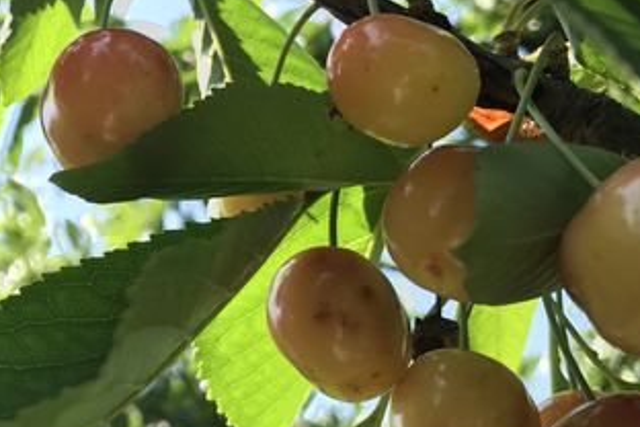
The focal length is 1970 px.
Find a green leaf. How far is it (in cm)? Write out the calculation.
Pixel: (243, 152)
Edges: (54, 177), (407, 152)
Apparent span = √((407 − 54)² + (177 − 152)²) = 354 px
Real span ≈ 5.2 cm
Depth = focal length × real span / apparent span = 1970 × 5.2 / 354 = 28.9 cm
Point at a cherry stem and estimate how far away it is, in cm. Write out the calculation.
Pixel: (554, 136)
Edges: (513, 79), (595, 187)
Apparent span = √((595 − 513)² + (187 − 79)²) = 136 px
Real span ≈ 1.8 cm
Depth = focal length × real span / apparent span = 1970 × 1.8 / 136 = 26.1 cm
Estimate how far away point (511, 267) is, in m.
0.25
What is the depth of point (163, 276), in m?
0.26
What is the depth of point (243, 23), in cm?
38.7
